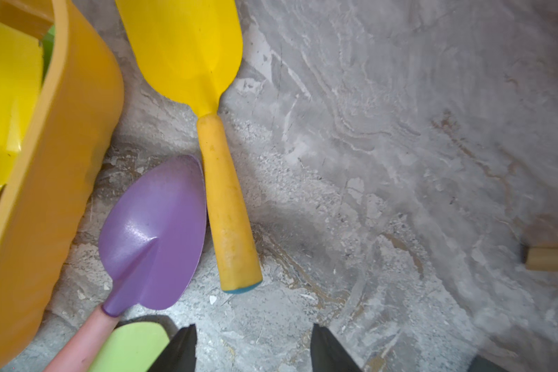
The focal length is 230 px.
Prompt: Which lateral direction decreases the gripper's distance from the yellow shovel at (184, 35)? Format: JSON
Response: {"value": "left"}

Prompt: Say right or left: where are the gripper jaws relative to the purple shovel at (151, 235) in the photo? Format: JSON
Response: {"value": "right"}

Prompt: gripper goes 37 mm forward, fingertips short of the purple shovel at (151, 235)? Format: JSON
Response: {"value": true}

